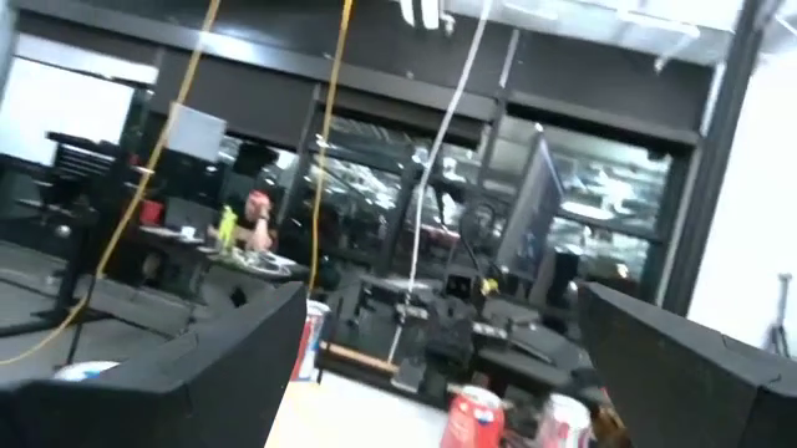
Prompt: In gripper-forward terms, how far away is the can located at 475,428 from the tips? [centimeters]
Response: 26.4

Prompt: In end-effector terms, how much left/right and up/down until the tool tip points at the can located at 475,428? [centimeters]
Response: right: 7.4, down: 32.4

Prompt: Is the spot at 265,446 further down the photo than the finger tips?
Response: yes

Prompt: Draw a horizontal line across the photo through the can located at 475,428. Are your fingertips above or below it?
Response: above

